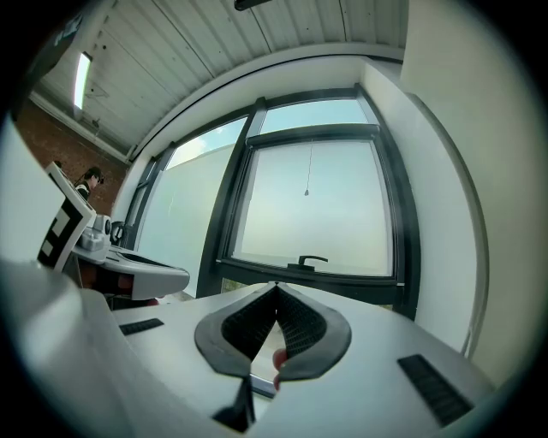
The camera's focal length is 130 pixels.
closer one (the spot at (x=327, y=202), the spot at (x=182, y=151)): spot at (x=327, y=202)
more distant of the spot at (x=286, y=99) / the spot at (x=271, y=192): spot at (x=286, y=99)
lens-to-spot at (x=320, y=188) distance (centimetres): 64.8
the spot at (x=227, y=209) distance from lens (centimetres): 69.1
